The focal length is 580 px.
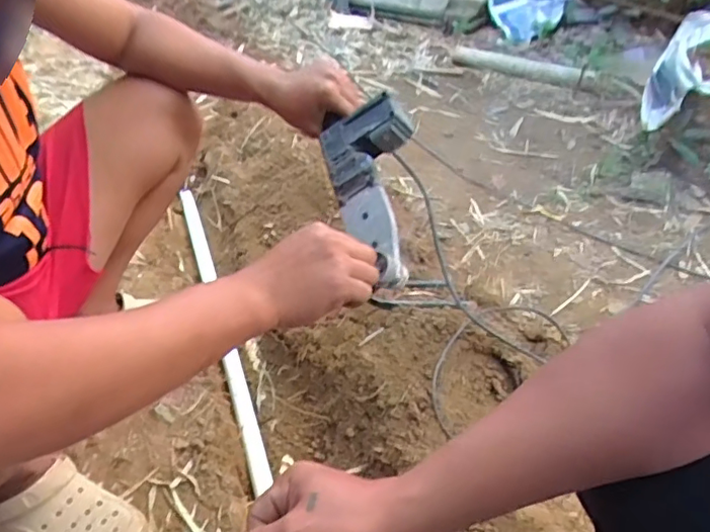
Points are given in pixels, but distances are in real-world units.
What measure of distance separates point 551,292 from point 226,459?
698 millimetres

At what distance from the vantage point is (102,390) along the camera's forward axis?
0.40m

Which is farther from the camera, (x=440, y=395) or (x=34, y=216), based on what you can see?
(x=440, y=395)

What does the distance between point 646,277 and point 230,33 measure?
86.79 inches

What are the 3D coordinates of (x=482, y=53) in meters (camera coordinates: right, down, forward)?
(0.505, -0.844, 2.291)

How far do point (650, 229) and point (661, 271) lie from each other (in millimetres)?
174

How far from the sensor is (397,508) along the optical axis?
1.243ft

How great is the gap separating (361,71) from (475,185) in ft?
2.93

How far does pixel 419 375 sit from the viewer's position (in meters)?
0.91

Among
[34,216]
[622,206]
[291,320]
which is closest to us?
[291,320]

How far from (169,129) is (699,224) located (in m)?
1.16

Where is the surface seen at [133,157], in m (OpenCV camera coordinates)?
(-0.323, -0.159, 0.843)

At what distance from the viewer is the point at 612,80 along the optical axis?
2.07 m

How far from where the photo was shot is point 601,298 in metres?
1.13

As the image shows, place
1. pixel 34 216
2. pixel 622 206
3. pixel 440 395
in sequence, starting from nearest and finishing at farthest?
pixel 34 216 < pixel 440 395 < pixel 622 206

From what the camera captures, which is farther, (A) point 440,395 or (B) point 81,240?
(A) point 440,395

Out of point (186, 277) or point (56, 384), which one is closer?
point (56, 384)

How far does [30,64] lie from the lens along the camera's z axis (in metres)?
2.24

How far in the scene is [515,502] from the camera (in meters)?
0.38

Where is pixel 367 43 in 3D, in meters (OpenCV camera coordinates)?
(0.050, -0.923, 2.404)

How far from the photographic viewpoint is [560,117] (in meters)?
1.79

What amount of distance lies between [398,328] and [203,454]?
36.4 centimetres

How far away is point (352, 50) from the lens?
241.2 cm
